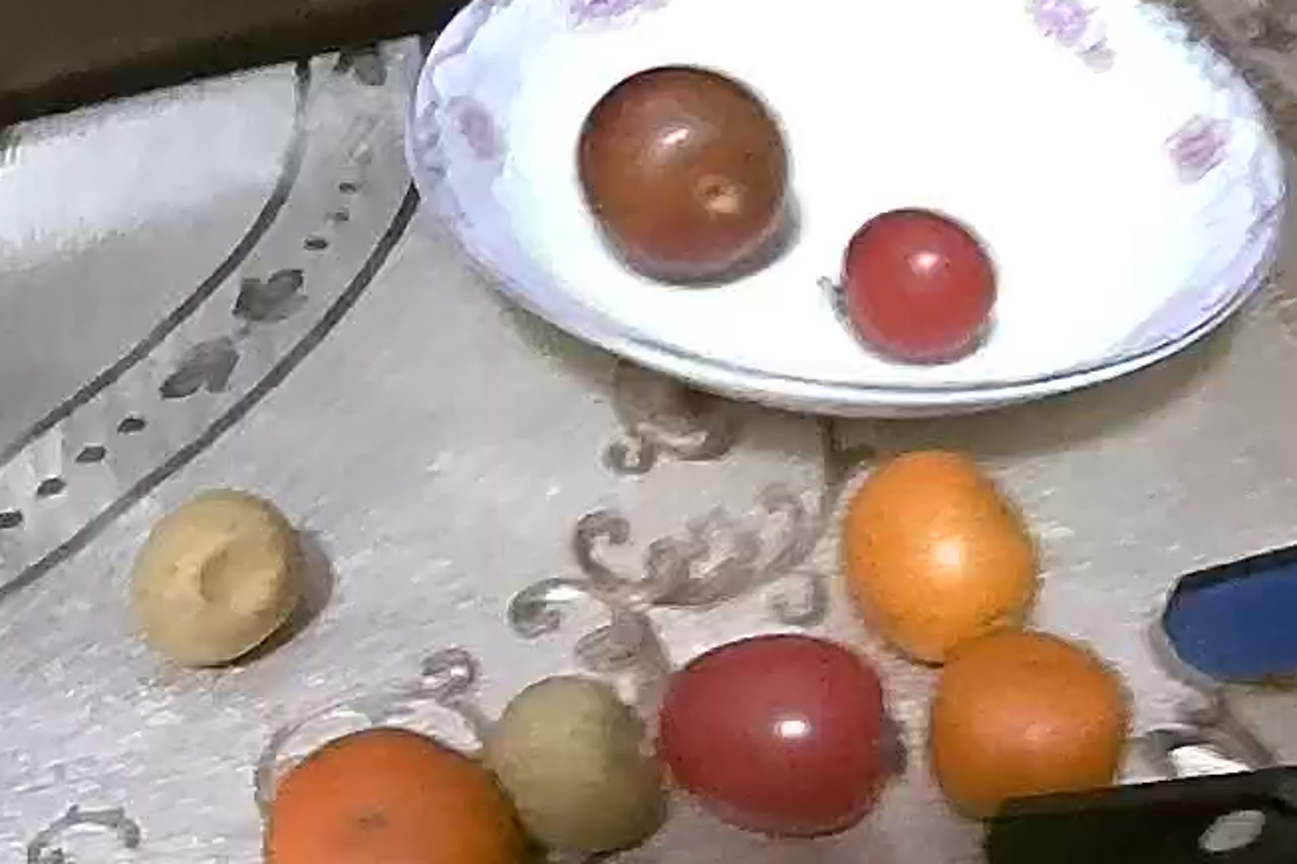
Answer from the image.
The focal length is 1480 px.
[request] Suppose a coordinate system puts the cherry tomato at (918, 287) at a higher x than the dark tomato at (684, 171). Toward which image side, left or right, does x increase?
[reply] Right
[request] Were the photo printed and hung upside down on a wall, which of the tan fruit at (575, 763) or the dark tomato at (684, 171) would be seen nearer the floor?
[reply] The dark tomato
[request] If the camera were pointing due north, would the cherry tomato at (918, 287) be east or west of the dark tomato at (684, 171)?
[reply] East
